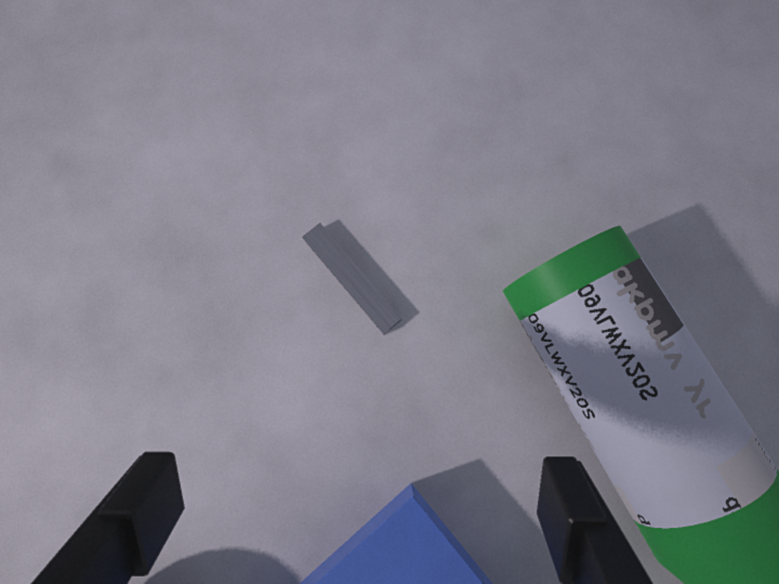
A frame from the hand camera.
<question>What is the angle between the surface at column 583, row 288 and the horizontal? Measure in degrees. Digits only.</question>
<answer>18</answer>
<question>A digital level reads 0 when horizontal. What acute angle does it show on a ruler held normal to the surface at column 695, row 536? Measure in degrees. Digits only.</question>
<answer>47</answer>
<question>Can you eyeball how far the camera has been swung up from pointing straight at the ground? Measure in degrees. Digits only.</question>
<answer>12</answer>
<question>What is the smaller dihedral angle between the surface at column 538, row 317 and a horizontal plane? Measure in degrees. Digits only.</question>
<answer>65</answer>
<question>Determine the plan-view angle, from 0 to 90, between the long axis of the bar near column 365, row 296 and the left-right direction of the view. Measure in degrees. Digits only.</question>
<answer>50</answer>
